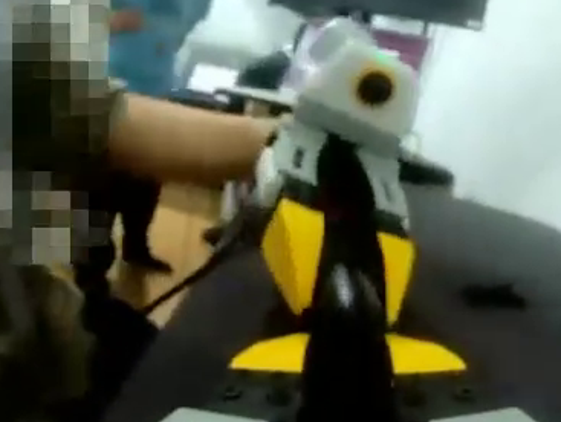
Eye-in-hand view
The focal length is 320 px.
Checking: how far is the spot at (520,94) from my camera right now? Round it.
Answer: 0.81 m or so.
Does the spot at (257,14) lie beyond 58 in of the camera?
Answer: yep
